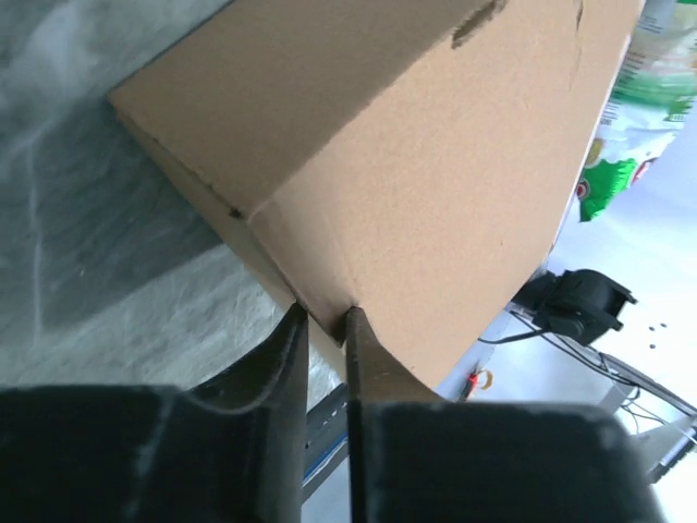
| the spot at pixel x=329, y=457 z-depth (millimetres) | 402 |
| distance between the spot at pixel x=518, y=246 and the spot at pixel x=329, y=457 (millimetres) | 275 |
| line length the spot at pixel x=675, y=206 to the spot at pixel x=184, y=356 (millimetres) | 788 |
